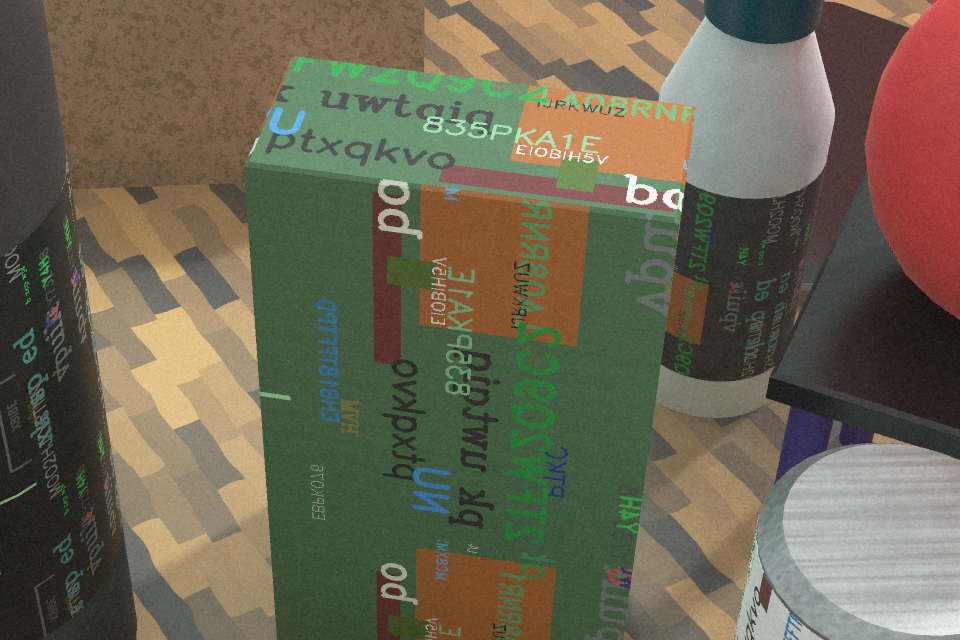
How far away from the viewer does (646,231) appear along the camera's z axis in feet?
1.153

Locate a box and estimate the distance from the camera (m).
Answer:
(458, 348), 0.381 m

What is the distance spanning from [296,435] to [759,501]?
160mm

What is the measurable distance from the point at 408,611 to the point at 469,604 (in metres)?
0.016

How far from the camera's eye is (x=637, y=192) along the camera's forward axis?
0.354m

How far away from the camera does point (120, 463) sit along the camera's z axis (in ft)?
1.683

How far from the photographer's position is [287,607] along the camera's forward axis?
0.449 m

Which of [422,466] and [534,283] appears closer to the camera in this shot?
[534,283]

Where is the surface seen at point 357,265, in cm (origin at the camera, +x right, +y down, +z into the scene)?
(-2.5, -1.1, 37.0)

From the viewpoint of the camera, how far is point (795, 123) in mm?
468

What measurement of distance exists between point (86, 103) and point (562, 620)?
0.820 ft

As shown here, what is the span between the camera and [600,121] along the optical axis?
14.61 inches

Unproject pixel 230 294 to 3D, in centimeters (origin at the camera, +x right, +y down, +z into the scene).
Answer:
(-7.8, -0.8, 56.7)

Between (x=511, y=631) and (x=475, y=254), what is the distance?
118mm

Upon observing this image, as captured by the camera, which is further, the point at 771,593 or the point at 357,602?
the point at 357,602

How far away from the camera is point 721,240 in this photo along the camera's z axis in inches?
19.25

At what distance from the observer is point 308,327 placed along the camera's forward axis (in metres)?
0.384

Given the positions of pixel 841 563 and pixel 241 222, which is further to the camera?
pixel 241 222
